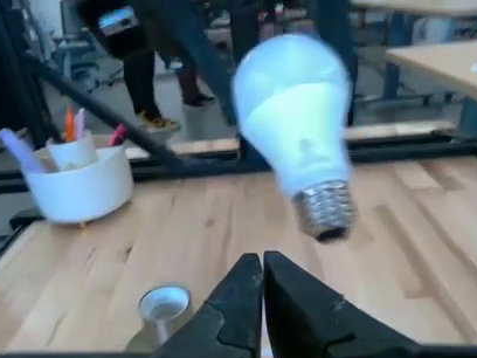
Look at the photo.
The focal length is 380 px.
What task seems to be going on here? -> A light bulb seems to be being handled above a wooden table by a gripper.
Horizontally speaking, is the bulb seen at (291,100) right of the tool tip? (yes/no) -> yes
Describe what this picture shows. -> A white light bulb is seen above a light wooden tabletop, with black gripper parts at the bottom, a white cup of pens to the left, and a blurry room with a person's legs in the background.
in my own camera frame should I move up or down so I'm pointing straight at the bulb seen at (291,100) -> up
How far should I advance the hand so its fingertips are level with the bulb seen at (291,100)? Roughly is fine. -> 0.07 m
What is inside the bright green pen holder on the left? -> The holder is white, not green; it has pens in it.
